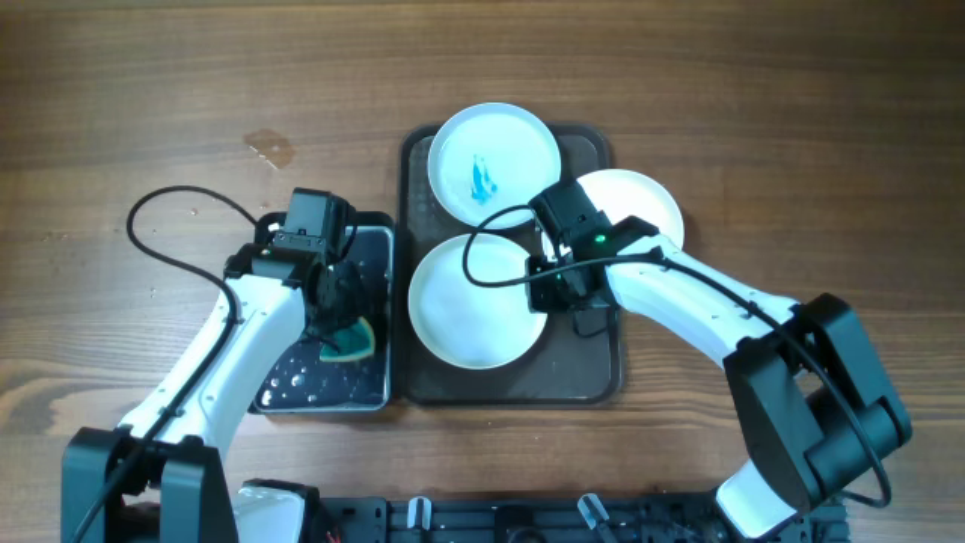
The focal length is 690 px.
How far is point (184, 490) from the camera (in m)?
0.414
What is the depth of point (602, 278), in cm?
64.1
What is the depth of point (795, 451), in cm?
45.0
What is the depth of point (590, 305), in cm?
81.9
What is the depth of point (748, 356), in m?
0.456
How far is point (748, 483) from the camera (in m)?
0.601
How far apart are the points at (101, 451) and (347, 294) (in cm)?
37.6
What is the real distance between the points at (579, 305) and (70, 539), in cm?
55.3
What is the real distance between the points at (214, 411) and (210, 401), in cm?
0.8
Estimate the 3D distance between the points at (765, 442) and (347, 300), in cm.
47.0
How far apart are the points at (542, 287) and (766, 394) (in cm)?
38.5
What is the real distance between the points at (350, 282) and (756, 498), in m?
0.467
